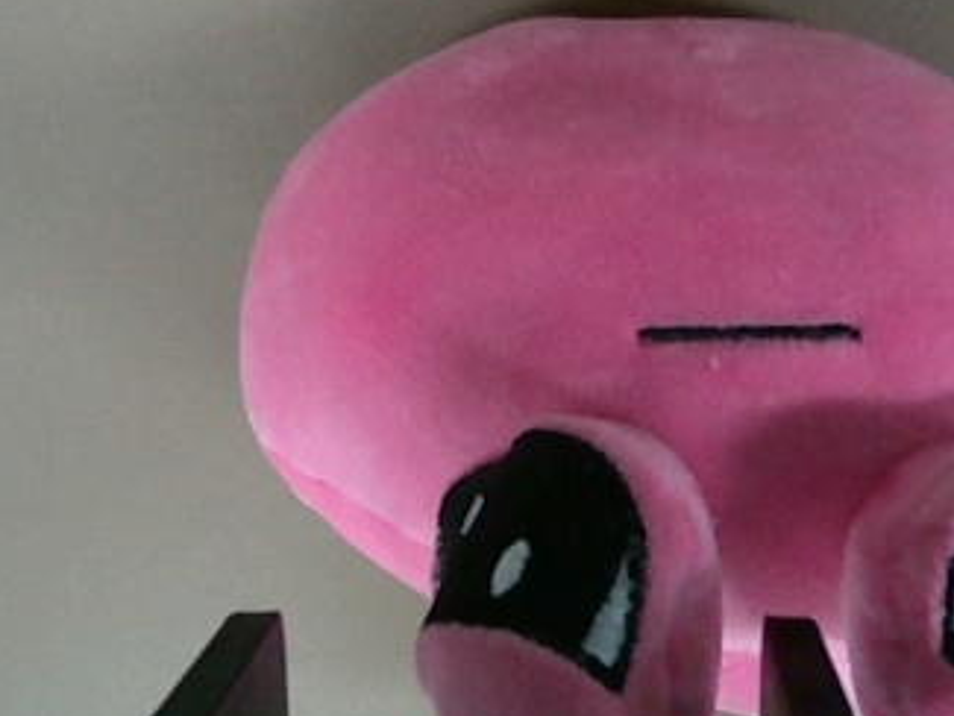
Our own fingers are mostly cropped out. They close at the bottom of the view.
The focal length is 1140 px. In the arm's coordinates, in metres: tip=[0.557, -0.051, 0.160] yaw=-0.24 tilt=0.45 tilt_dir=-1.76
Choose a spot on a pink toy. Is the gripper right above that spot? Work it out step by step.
Pink toy: pixel (685, 297)
Where the gripper would land: (519, 706)
Error right in the picture: about 0.027 m
Error up in the picture: about 0.041 m
Picture right, in the arm's axes = (cos(yaw), sin(yaw)) = (cos(-0.24), sin(-0.24)) = (0.971, -0.238)
Picture up, in the arm's axes = (-sin(yaw), cos(yaw)) = (0.238, 0.971)
Move = error right * picture right + error up * picture up = 0.027 * (0.971, -0.238) + 0.041 * (0.238, 0.971) = (0.036, 0.033) m
Target = tip + move = (0.557, -0.051) + (0.036, 0.033) = (0.593, -0.018) m
Length of the move = sqrt(0.036^2 + 0.033^2) = 0.049 m
Lined up (within 0.02 m)? 0.049 >= 0.02, so no
